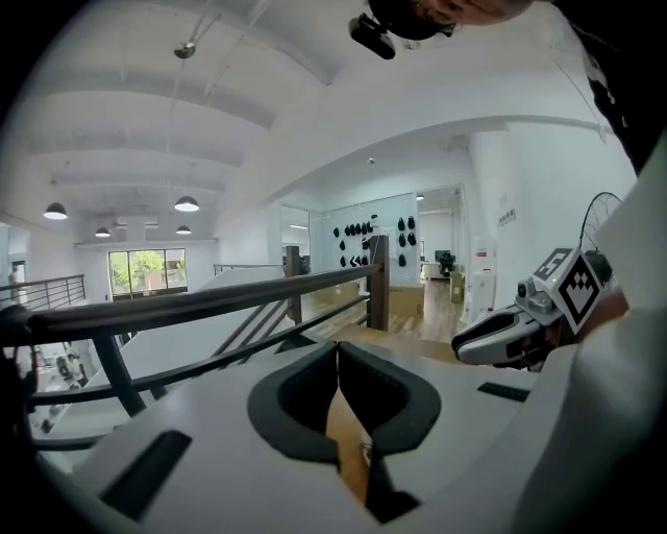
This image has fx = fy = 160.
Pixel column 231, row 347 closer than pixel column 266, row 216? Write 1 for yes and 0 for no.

1

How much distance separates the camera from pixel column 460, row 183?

7.2 ft, roughly.

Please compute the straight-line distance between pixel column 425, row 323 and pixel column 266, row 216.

It's about 11.5 ft.

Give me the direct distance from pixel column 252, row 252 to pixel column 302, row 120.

My estimate is 9.2 ft.

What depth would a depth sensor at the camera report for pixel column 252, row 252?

11.1 ft from the camera.

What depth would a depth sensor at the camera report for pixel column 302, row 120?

Maybe 5.7 ft.

